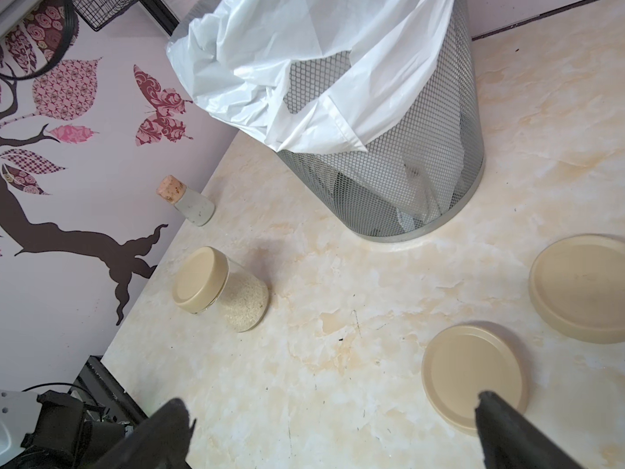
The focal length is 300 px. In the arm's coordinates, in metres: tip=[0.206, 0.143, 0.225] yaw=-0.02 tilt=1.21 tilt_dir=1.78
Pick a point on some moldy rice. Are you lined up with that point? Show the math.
Moldy rice: at (247, 303)
Spot straight below the gripper: (472, 468)
Error right in the image: about -0.242 m
Error up in the image: about 0.182 m
Image right, in the arm's axes = (cos(yaw), sin(yaw)) = (cos(-0.02), sin(-0.02)) = (1.000, -0.020)
Image up, in the arm's axes = (-sin(yaw), cos(yaw)) = (0.020, 1.000)
Move = error right * image right + error up * image up = -0.242 * (1.000, -0.020) + 0.182 * (0.020, 1.000) = (-0.238, 0.187) m
New position = tip + move = (0.206, 0.143) + (-0.238, 0.187) = (-0.032, 0.330) m
Distance to move = sqrt((-0.238)^2 + 0.187^2) = 0.303 m
Lined up (within 0.02 m)? 0.303 >= 0.02, so no
